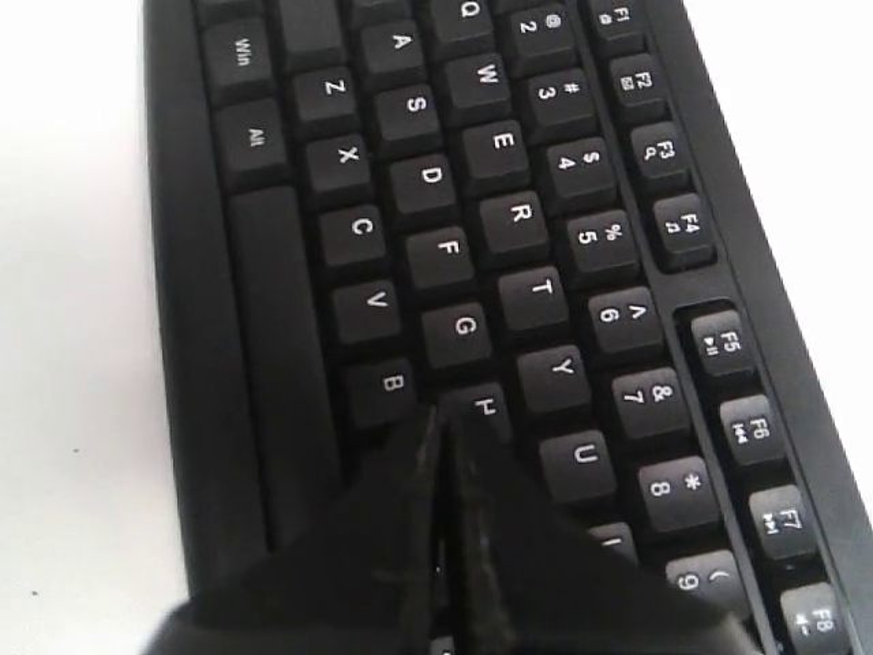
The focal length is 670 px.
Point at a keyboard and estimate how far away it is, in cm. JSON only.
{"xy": [459, 205], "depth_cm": 16.4}
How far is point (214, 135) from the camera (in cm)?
17.3
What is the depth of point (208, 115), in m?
0.174
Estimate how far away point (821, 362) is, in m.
0.166
